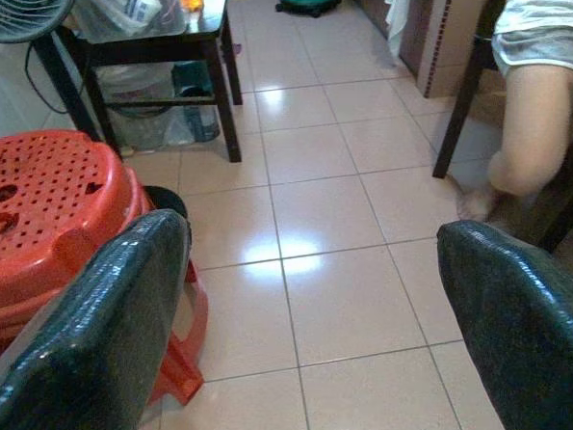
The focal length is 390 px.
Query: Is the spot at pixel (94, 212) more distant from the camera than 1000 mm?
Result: No
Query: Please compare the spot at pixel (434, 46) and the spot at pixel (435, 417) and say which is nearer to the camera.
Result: The spot at pixel (435, 417)
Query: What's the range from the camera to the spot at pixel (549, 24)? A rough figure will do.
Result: ~715 mm
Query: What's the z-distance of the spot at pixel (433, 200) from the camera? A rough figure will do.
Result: ~1084 mm
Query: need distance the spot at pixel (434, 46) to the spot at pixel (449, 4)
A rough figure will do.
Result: ~136 mm
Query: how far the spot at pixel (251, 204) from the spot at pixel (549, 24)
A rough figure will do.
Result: ~780 mm
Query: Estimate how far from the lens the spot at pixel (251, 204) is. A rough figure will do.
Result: ~1112 mm
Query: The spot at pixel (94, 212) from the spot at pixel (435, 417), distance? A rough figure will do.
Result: ~693 mm
